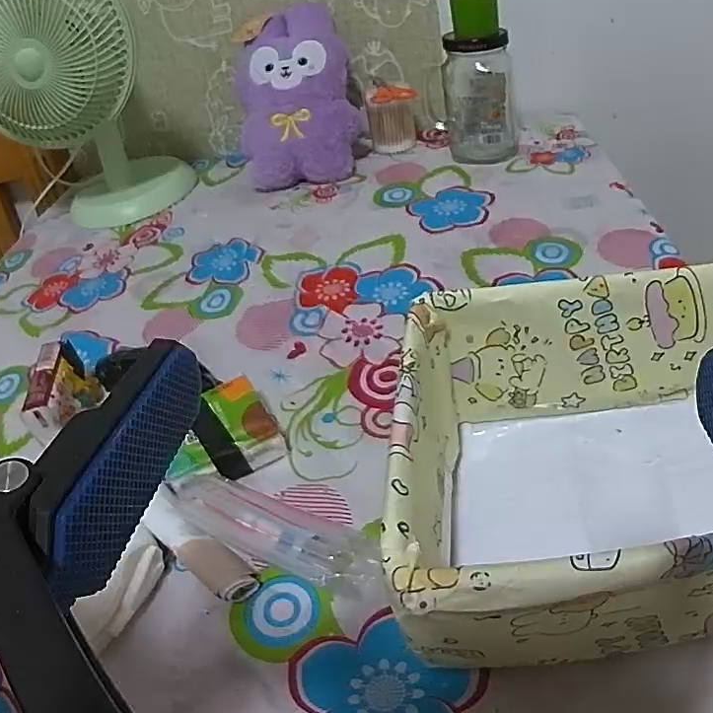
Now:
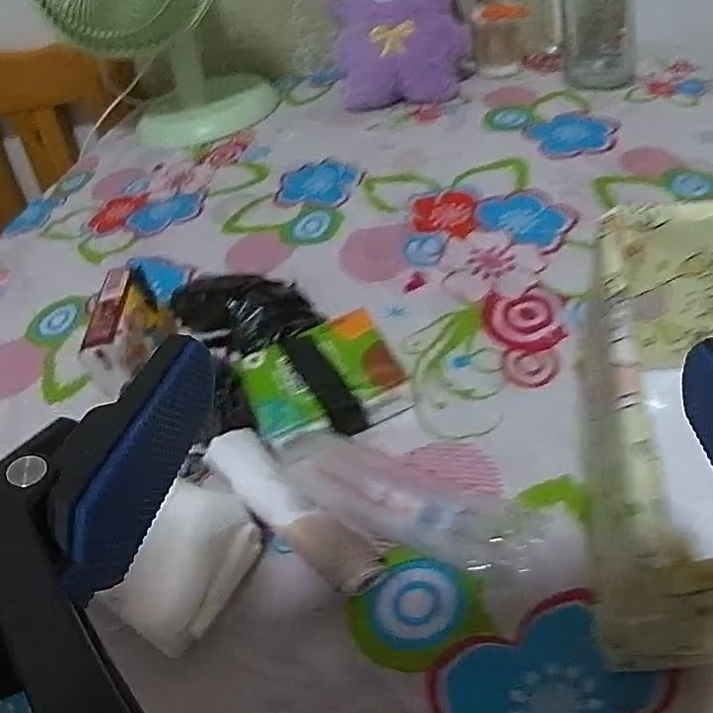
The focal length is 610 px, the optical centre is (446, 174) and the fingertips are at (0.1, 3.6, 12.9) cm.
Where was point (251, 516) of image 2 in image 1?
[154, 540]
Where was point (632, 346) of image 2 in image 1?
[422, 408]
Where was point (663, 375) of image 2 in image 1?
[488, 427]
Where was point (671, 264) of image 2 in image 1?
[476, 338]
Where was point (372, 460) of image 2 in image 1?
[250, 498]
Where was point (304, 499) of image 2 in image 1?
[194, 527]
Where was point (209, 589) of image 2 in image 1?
[123, 597]
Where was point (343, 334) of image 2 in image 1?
[228, 396]
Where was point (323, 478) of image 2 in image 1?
[210, 512]
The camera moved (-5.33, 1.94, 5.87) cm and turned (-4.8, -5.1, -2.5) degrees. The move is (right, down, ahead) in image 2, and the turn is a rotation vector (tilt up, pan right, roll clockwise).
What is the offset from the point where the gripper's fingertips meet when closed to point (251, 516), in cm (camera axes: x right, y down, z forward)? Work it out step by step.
Same point in image 1: (154, 540)
Lens distortion: too large to triangulate
Depth: about 22.0 cm
Right of the camera: about -8.3 cm
Down from the camera: about 14.6 cm
From the fingertips = (right, down, depth) - fingertips = (-8.3, 14.6, 22.0) - (0.1, 3.6, 12.9) = (-8.4, 11.0, 9.1) cm
Between the fingers? no
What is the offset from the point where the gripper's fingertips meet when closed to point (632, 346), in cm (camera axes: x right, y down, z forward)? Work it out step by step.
Same point in image 1: (422, 408)
Lens distortion: too large to triangulate
Depth: about 16.9 cm
Right of the camera: about 5.5 cm
Down from the camera: about 5.1 cm
From the fingertips = (right, down, depth) - fingertips = (5.5, 5.1, 16.9) - (0.1, 3.6, 12.9) = (5.4, 1.5, 4.0) cm
Between the fingers? no
